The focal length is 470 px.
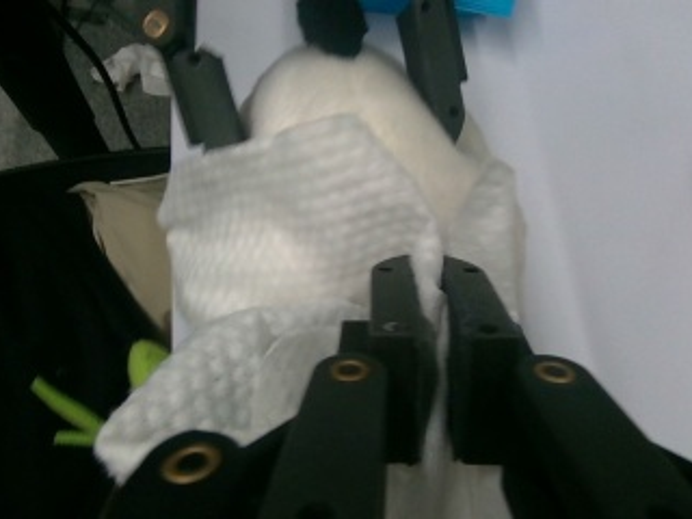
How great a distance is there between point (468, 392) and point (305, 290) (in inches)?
2.11

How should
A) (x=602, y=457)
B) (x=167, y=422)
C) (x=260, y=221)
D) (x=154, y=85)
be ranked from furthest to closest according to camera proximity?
(x=154, y=85) > (x=260, y=221) > (x=167, y=422) > (x=602, y=457)

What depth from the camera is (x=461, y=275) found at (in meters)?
0.093

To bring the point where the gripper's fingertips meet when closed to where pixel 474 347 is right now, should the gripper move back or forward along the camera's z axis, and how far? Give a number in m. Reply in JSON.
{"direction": "back", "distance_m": 0.039}

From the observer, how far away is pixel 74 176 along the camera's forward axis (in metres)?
0.505

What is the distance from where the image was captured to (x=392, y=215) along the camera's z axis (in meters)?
0.107

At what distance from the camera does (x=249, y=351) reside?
0.319ft

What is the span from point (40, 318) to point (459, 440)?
33.1 cm

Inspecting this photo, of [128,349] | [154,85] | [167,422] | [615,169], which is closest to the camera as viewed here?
[167,422]

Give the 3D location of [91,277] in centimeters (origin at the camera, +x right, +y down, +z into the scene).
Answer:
(-18.5, 1.3, 35.4)

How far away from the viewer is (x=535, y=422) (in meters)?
0.060

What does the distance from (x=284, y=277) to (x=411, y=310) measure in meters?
0.045

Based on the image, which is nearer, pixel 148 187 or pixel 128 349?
pixel 128 349

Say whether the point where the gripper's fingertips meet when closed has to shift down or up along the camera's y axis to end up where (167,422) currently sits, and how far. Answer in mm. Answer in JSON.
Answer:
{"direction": "down", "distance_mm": 23}

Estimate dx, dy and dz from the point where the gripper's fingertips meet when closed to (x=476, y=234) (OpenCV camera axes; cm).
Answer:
(1.6, -1.3, 0.3)

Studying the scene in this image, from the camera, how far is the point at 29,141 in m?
1.111

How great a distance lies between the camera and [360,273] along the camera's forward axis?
0.113m

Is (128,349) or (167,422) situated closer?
(167,422)

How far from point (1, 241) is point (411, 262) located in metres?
0.344

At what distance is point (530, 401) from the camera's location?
0.062m

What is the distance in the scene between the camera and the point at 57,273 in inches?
13.52

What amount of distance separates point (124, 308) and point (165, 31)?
0.959ft

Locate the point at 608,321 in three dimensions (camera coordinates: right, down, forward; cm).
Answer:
(13.5, 3.2, 23.2)

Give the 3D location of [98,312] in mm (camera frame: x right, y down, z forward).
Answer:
(-175, 38, 345)

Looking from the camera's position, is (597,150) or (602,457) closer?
(602,457)

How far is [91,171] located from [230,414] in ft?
1.613

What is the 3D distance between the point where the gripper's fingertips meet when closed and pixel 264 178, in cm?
4.5
